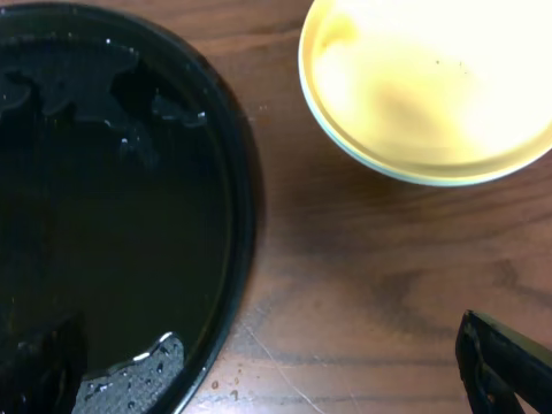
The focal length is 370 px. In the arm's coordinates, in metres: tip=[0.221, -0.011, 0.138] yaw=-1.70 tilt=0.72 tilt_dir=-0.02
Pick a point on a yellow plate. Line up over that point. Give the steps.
Yellow plate: pixel (449, 82)
Going straight down, the gripper lands at: (291, 326)
Error right in the picture: about 0.112 m
Error up in the picture: about 0.161 m
Picture right, in the arm's axes = (cos(yaw), sin(yaw)) = (cos(-1.70), sin(-1.70)) = (-0.129, -0.992)
Picture up, in the arm's axes = (-sin(yaw), cos(yaw)) = (0.992, -0.129)
Move = error right * picture right + error up * picture up = 0.112 * (-0.129, -0.992) + 0.161 * (0.992, -0.129) = (0.145, -0.132) m
Target = tip + move = (0.221, -0.011) + (0.145, -0.132) = (0.366, -0.143) m
Length of the move = sqrt(0.145^2 + (-0.132)^2) = 0.196 m
Already lined up (within 0.02 m)? 0.196 >= 0.02, so no
